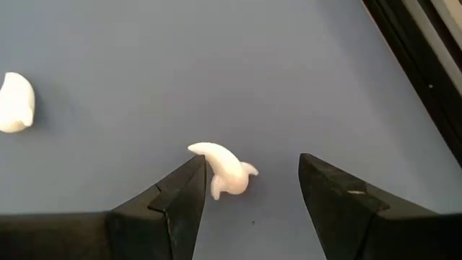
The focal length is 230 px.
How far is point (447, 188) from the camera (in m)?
0.124
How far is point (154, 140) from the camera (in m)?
0.118
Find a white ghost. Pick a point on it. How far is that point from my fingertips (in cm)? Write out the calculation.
Where the fingertips would meet: pixel (252, 169), depth ≈ 10.9 cm
White ghost: pixel (233, 170), depth ≈ 11.2 cm
Ahead = object depth - fingertip depth = 11.2 - 10.9 = 0.3 cm
Right of the fingertips ≈ -0.9 cm
Down from the fingertips ≈ 0.1 cm
Total distance = √(ahead² + right² + down²) = √(0.3² + (-0.9)² + 0.1²) = 1.0 cm
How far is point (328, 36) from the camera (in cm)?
13.0
